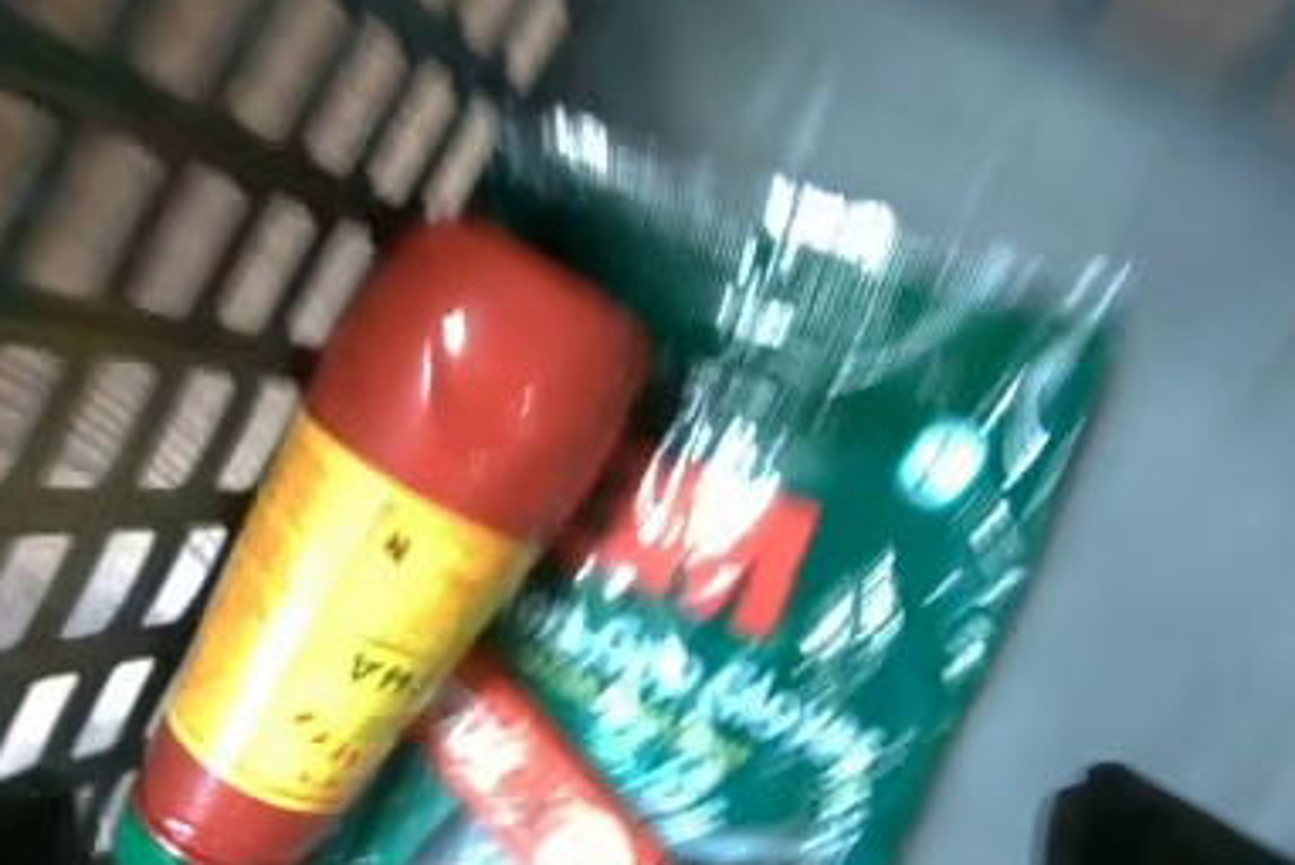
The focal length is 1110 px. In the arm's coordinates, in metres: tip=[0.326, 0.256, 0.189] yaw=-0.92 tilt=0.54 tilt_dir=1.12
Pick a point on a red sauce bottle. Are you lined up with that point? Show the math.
Red sauce bottle: at (401, 568)
Spot straight below the gripper: (768, 598)
Error right in the picture ~ -0.066 m
Error up in the picture ~ 0.010 m
Picture right, in the arm's axes = (cos(yaw), sin(yaw)) = (cos(-0.92), sin(-0.92)) = (0.606, -0.796)
Picture up, in the arm's axes = (-sin(yaw), cos(yaw)) = (0.796, 0.606)
Move = error right * picture right + error up * picture up = -0.066 * (0.606, -0.796) + 0.010 * (0.796, 0.606) = (-0.032, 0.059) m
Target = tip + move = (0.326, 0.256) + (-0.032, 0.059) = (0.294, 0.315) m
Distance to move = sqrt((-0.032)**2 + 0.059**2) = 0.067 m
Lined up (within 0.02 m)? 0.067 >= 0.02, so no
